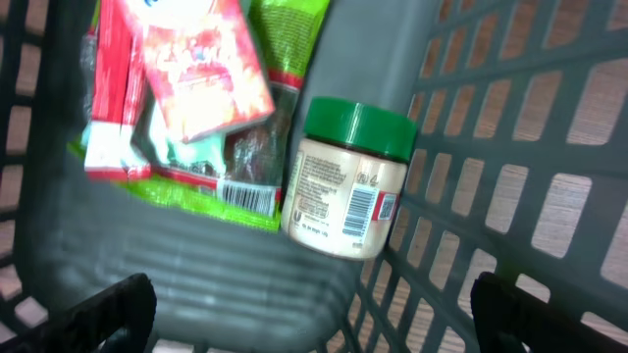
### 40 mm forward along the gripper axis — would that still leave it short of the green packet at column 164, row 192?
[A] Yes
[B] No
A

### how far to strafe and how far to raise or lower to aim at the green lid
[A] right: 18 mm; down: 25 mm
[B] right: 18 mm; up: 25 mm
B

### Is the green packet at column 164, row 192 located at the right of the gripper, in this picture?
[A] No
[B] Yes
A

### How far forward along the approach axis does the green lid sit relative to the gripper's fingertips?
[A] 88 mm
[B] 159 mm
[C] 286 mm
A

